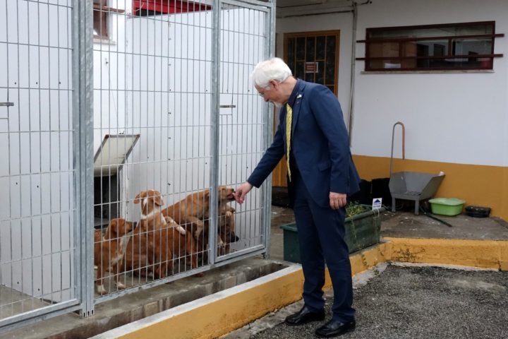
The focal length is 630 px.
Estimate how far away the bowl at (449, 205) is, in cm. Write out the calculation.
Edge pixels: (428, 202), (465, 203)
Actual span ≈ 38.5 cm
Span in the image = √((465 - 428)² + (203 - 202)²) = 37 px
Depth = focal length × actual span / span in the image = 630 × 38.5 / 37 = 655.5 cm
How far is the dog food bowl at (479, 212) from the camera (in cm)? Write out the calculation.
Edge pixels: (464, 210), (490, 212)
Actual span ≈ 27.2 cm
Span in the image = √((490 - 464)² + (212 - 210)²) = 26 px
Depth = focal length × actual span / span in the image = 630 × 27.2 / 26 = 659.1 cm
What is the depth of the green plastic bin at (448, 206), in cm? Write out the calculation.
Edge pixels: (428, 201), (465, 203)
Actual span ≈ 38.7 cm
Span in the image = √((465 - 428)² + (203 - 201)²) = 37 px
Depth = focal length × actual span / span in the image = 630 × 38.7 / 37 = 658.9 cm
